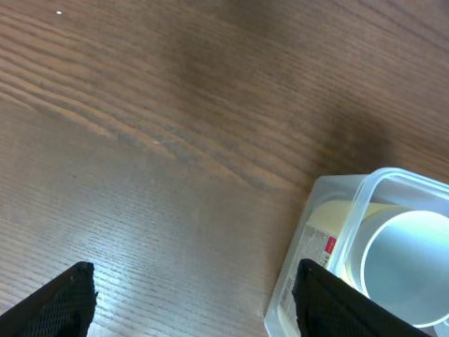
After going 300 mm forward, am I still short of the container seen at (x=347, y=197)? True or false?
False.
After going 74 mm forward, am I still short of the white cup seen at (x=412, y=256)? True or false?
True.
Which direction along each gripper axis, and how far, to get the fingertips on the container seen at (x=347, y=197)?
Right: 0.120 m / down: 0.046 m / forward: 0.124 m.
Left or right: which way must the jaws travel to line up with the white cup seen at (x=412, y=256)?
Right.
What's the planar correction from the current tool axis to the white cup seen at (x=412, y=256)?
Right: 0.174 m / down: 0.091 m.
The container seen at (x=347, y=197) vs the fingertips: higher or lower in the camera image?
Higher.
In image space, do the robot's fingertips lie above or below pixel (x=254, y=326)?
Above.
